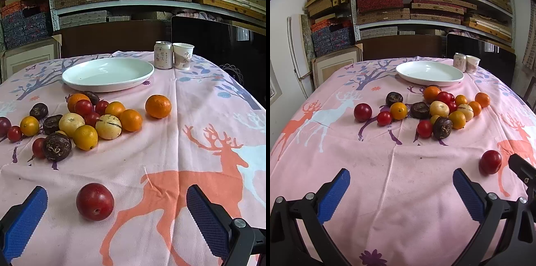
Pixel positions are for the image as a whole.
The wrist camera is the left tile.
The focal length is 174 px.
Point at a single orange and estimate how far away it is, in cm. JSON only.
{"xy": [158, 106], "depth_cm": 28.5}
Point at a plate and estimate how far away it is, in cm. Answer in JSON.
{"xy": [108, 75], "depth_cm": 48.8}
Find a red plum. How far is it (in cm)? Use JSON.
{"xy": [95, 201], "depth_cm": 15.4}
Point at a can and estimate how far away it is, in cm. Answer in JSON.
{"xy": [163, 55], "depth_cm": 49.2}
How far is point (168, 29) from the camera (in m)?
1.062
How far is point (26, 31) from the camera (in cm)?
119.8
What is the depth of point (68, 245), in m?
0.144
